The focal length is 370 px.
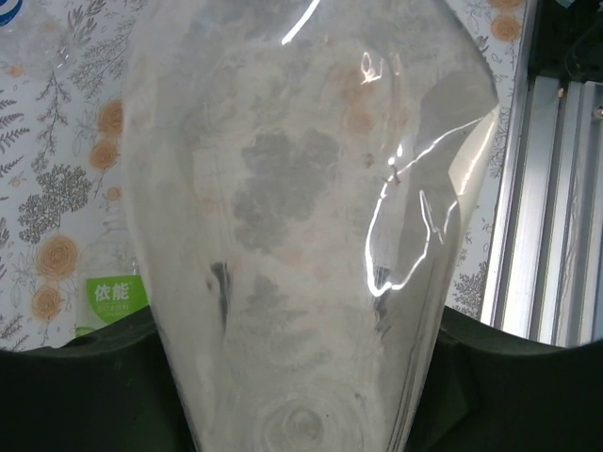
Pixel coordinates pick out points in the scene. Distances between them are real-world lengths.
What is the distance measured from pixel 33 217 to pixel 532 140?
475 millimetres

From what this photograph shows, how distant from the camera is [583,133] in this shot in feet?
1.09

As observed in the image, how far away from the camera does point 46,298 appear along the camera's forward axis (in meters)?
0.33

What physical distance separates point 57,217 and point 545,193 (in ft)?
1.48

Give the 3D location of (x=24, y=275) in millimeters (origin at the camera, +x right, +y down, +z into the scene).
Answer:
(-254, 45, 340)

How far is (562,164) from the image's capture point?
32.9 centimetres

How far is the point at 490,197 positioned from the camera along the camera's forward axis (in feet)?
1.07

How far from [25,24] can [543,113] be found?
0.54 meters

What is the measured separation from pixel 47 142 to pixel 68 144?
23 millimetres

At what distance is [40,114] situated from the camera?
37.4 centimetres

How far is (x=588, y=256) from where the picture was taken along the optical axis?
1.021 feet

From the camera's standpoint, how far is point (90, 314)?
27.2 centimetres

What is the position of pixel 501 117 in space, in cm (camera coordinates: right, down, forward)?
(19.0, -10.2, 34.1)

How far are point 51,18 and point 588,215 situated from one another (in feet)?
1.87

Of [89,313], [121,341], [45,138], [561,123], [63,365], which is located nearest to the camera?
[63,365]

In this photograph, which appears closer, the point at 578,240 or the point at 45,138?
the point at 578,240

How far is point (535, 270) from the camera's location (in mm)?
312

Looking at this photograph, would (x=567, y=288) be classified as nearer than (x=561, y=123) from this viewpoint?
Yes

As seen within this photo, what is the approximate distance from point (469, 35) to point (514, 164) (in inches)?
5.42

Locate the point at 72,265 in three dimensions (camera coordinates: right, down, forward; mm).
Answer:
(-209, 35, 339)

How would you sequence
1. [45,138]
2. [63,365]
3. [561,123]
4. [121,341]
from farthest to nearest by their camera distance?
[45,138] > [561,123] > [121,341] > [63,365]

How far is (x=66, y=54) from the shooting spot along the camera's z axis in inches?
15.24

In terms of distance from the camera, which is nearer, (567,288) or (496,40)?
(567,288)
